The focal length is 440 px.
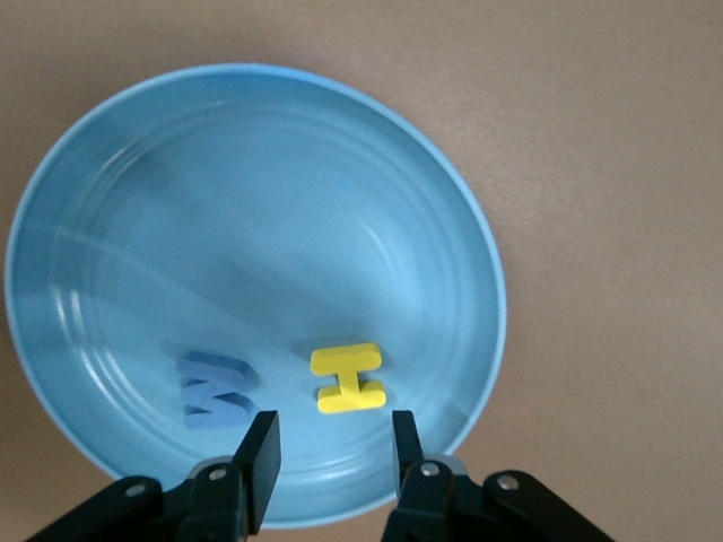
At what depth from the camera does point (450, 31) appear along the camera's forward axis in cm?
16.5

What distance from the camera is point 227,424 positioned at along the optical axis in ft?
0.665

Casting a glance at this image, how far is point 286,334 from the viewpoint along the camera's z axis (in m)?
0.196

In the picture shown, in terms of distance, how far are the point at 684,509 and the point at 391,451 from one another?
0.161 meters

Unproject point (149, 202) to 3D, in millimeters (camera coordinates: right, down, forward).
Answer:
(-88, -29, 178)

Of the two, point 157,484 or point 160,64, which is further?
point 160,64

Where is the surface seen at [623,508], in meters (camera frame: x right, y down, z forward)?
(0.135, 0.123, 0.225)

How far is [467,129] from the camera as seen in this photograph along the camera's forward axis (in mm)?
175

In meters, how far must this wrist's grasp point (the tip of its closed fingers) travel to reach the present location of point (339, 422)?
0.045

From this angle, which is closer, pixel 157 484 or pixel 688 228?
pixel 157 484

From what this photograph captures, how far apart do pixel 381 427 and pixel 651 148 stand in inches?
6.56

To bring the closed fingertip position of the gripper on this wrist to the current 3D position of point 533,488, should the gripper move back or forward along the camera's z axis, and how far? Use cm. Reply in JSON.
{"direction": "back", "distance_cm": 5.9}

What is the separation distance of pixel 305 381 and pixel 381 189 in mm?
94

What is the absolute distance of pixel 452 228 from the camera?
0.573 feet

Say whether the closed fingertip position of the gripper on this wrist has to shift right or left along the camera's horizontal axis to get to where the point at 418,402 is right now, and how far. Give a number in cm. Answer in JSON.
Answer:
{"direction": "right", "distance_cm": 3.6}

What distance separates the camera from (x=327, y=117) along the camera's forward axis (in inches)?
6.43

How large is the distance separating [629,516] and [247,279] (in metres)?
0.230

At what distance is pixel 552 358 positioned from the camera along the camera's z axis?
20.2 cm

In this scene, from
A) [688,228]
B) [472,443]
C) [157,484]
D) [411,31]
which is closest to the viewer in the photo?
[157,484]

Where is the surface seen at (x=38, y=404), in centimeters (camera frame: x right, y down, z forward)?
(-15.8, 6.4, 21.0)

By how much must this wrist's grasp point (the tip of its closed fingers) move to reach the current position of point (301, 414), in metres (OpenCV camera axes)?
(-0.019, 0.008, 0.043)

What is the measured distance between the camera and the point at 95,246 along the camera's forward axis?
0.591ft

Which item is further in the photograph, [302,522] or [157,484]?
[302,522]

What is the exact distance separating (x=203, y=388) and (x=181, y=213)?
3.11 inches

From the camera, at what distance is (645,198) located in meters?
0.182

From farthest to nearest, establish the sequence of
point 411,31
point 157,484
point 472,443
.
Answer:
point 472,443 > point 411,31 > point 157,484

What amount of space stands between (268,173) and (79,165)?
0.069m
